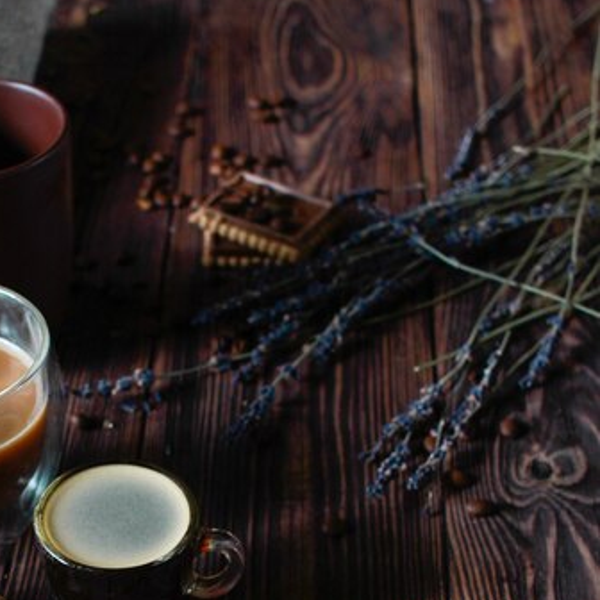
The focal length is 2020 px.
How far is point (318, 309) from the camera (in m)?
0.830
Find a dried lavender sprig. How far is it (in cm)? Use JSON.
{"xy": [318, 349], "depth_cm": 80.2}
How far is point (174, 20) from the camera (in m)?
0.991
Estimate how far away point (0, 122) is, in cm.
80.5
